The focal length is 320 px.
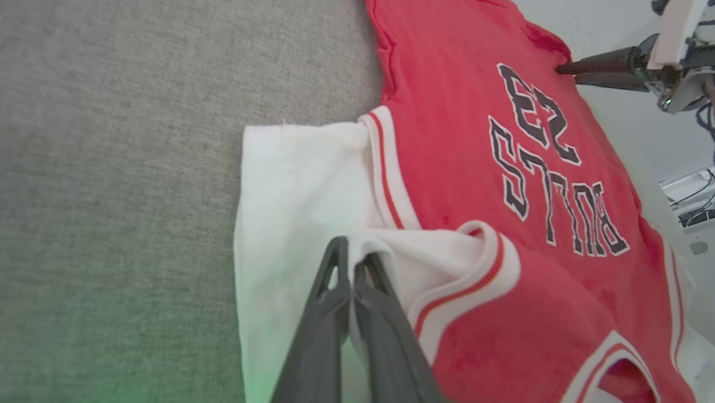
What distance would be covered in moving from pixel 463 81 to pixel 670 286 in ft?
0.878

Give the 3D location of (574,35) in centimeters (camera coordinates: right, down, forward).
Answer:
(42.9, -32.7, 63.0)

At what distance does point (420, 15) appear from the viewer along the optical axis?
0.672 ft

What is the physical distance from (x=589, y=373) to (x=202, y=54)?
204 millimetres

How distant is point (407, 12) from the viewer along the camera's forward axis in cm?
19.5

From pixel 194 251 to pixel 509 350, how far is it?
0.114m

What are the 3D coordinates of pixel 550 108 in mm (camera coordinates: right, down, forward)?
(169, -82, 284)

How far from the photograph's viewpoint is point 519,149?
21.6 cm

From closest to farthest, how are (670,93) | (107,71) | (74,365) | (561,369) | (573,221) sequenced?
(74,365) < (107,71) < (561,369) < (573,221) < (670,93)

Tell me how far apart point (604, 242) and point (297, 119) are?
0.796 ft

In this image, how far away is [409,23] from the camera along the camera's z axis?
0.627 feet

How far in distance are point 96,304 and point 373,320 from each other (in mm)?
74

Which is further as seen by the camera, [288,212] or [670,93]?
[670,93]

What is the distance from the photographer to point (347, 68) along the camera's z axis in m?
0.162

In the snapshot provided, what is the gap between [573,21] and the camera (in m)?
0.599

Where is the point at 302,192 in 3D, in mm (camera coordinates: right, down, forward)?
(-20, -3, 115)

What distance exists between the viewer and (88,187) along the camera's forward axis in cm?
8.9

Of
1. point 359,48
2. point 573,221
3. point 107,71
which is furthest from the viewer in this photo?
point 573,221

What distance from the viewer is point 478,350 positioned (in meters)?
0.115

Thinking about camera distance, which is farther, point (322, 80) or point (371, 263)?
point (322, 80)

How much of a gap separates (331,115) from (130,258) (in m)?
0.094

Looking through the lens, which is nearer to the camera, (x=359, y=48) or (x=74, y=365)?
(x=74, y=365)

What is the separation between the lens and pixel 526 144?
0.226 meters
